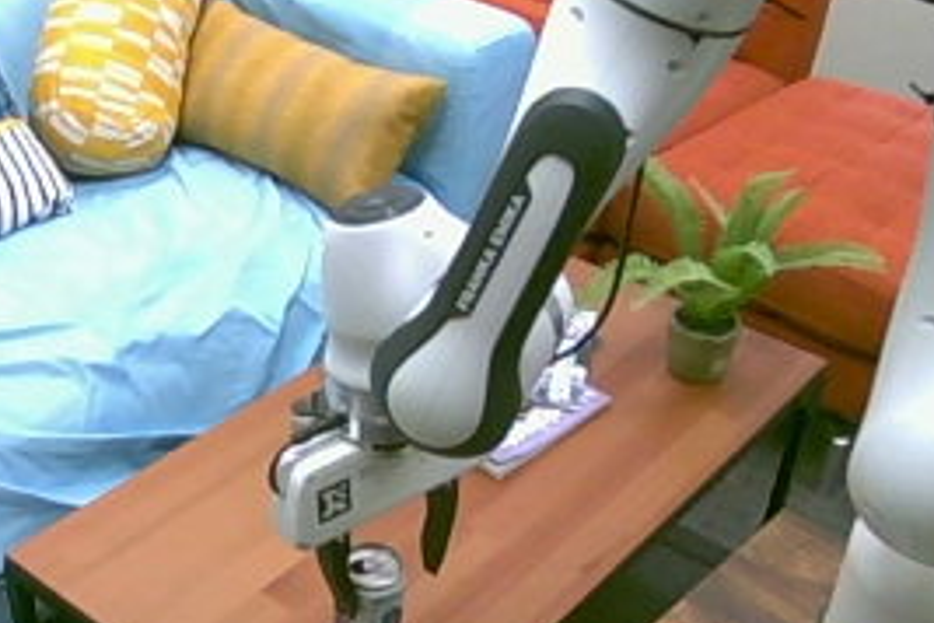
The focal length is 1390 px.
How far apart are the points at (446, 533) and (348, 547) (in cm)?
10.5
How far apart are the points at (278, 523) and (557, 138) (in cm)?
39.0
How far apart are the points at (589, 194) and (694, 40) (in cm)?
9.9
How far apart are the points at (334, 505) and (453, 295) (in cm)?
25.0
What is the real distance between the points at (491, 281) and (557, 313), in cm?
12.5
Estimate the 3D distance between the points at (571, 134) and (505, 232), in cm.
6.9
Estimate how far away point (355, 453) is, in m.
1.028
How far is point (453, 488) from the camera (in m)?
1.121
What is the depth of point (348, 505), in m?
1.046
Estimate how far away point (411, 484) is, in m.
1.078
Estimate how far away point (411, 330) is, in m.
0.869
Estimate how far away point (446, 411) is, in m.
0.866
